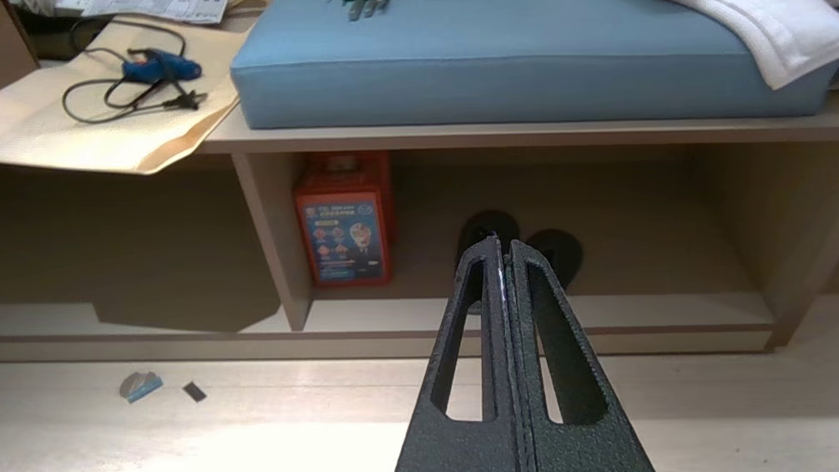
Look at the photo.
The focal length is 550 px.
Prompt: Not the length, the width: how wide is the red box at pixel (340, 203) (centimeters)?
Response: My estimate is 14.2 cm.

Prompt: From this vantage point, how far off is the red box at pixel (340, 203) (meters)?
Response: Close to 0.872 m.

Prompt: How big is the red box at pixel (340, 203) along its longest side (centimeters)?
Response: 20.0 cm end to end.

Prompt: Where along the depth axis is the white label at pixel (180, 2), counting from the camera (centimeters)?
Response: Approximately 95.5 cm.

